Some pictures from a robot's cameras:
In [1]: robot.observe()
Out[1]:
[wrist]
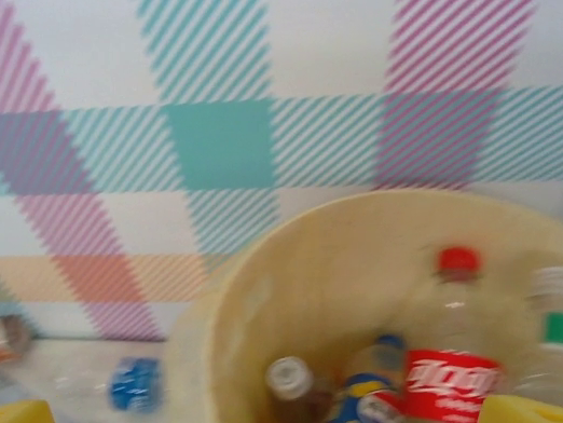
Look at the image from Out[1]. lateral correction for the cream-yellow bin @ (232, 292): left
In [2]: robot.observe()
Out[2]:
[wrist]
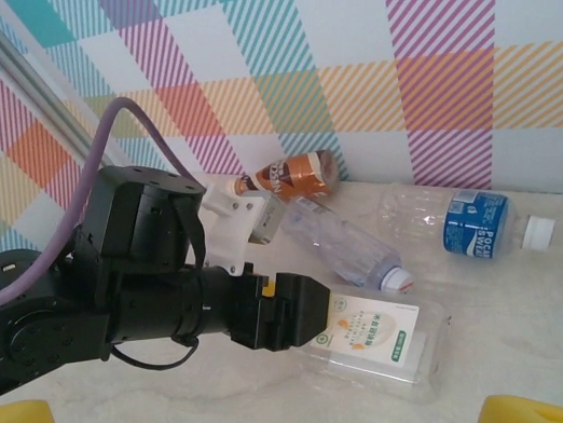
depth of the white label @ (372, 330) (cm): 38.1
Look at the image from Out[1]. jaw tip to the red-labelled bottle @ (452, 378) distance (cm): 22.5
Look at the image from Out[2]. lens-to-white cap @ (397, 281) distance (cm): 41.1
